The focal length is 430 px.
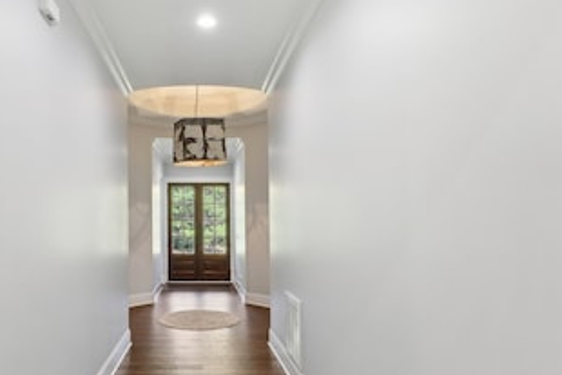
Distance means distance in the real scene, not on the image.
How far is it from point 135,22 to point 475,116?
2.33 meters

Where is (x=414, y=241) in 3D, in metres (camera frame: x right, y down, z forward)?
(0.41, 0.19, 1.55)

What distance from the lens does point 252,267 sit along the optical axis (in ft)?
20.9

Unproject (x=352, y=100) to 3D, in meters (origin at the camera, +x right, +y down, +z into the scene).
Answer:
(0.29, -0.40, 2.11)

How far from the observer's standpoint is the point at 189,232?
842 cm

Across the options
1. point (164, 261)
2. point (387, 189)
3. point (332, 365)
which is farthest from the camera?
point (164, 261)

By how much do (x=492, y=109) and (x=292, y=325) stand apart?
2430mm

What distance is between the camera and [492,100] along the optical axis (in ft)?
3.89

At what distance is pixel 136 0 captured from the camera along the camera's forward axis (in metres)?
2.51

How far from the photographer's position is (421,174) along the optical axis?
1.51 meters

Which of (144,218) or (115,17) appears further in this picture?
(144,218)

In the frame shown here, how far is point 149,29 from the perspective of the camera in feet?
9.61

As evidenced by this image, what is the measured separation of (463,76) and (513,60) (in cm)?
19

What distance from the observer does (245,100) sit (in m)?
4.57

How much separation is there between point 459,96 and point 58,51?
1835 mm

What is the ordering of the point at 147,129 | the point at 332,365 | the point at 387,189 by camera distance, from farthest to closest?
the point at 147,129 → the point at 332,365 → the point at 387,189

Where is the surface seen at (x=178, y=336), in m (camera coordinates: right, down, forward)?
(-1.12, 1.58, 4.37)

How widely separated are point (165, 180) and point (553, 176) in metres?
7.84

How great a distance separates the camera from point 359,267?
2009 millimetres

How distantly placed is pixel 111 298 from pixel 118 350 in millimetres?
549

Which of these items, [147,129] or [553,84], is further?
[147,129]

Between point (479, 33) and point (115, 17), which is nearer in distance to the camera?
point (479, 33)

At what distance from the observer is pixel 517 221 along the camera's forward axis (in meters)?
1.10
